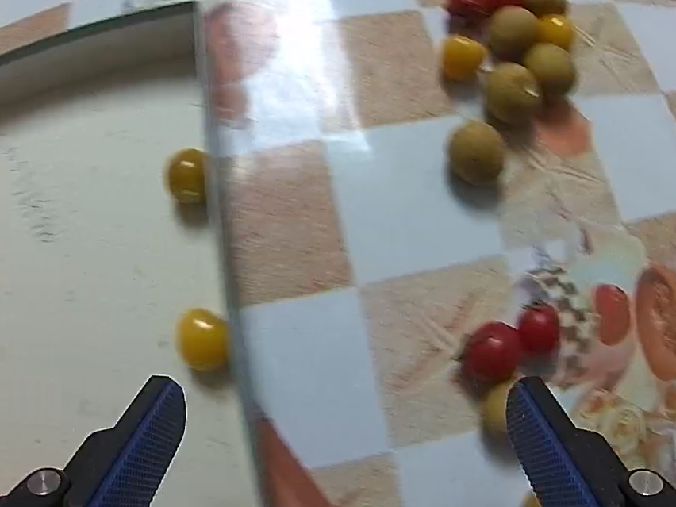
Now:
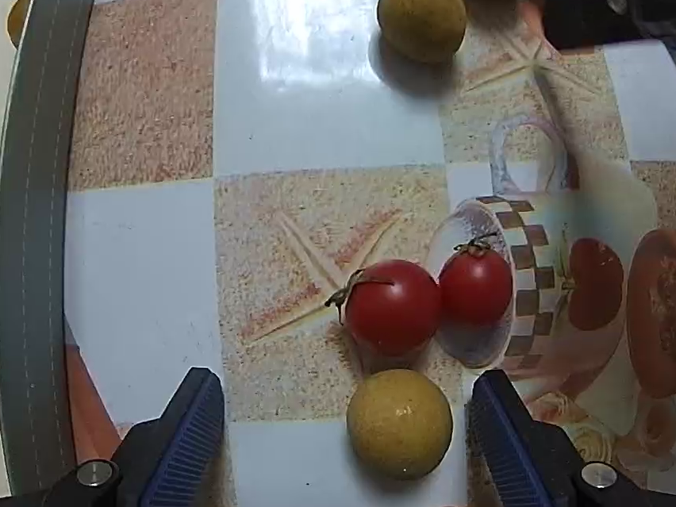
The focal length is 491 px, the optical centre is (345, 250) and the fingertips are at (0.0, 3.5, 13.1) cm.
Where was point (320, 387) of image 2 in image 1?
[451, 414]
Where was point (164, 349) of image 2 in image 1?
[339, 409]
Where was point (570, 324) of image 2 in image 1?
[601, 342]
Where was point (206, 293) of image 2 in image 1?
[364, 365]
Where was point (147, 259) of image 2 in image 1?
[317, 348]
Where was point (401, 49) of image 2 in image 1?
[468, 180]
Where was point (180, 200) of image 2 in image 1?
[333, 304]
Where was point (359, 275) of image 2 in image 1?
[468, 336]
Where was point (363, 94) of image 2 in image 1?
[445, 212]
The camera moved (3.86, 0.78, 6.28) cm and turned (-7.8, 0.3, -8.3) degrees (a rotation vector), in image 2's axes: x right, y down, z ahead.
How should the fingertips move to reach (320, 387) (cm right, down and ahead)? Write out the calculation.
Same point in image 1: (451, 414)
Lens distortion: small
Corrected for the turn = (451, 414) rotated by (7.8, -0.3, 8.3) degrees = (425, 355)
Disparity in x = 425 - 320 = 105 px
Pixels from centre = 425 - 345 = 80 px
Depth = (focal length × move right - pixels from centre × move ahead) / disparity = (491 × 3.86 - 80 × 6.28) / 105 = (1895.26 - 502.4) / 105 = 1392.86 / 105 = 13.3 cm
Right of the camera = (x - centre x) × depth / focal length = (320 - 345) × 13.3 / 491 = -0.7 cm
Down from the camera = (y - centre y) × depth / focal length = (387 - 250) × 13.3 / 491 = 3.7 cm
Offset = (right, down, depth) - fingertips = (-0.7, 3.7, 13.3) - (0.0, 3.5, 13.1) = (-0.7, 0.2, 0.2) cm
Between the fingers? yes
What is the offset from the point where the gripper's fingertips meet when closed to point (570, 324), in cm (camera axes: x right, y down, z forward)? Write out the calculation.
Same point in image 1: (601, 342)
Lens distortion: too large to triangulate
Depth ≈ 12.9 cm
Right of the camera ≈ 6.5 cm
Down from the camera ≈ 2.1 cm
Offset = (right, down, depth) - fingertips = (6.5, 2.1, 12.9) - (0.0, 3.5, 13.1) = (6.5, -1.4, -0.2) cm
Between the fingers? no
